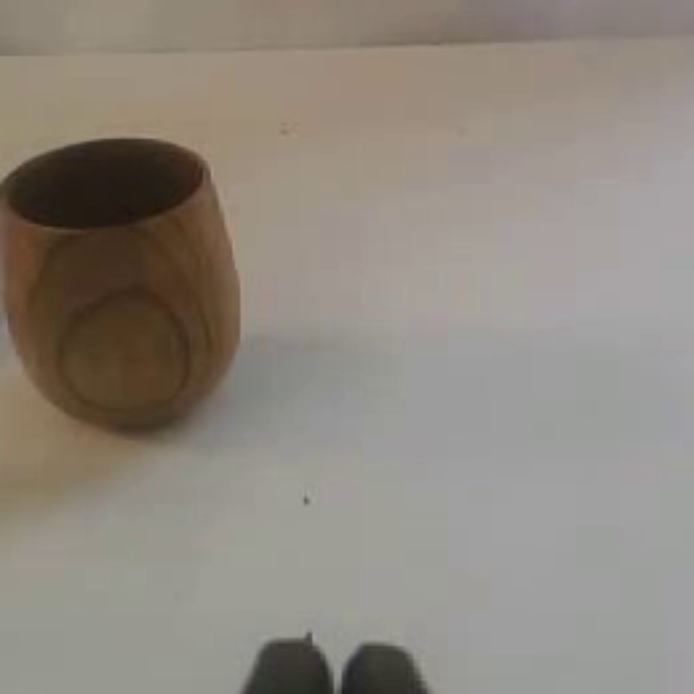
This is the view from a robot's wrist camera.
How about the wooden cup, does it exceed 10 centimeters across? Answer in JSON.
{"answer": false}
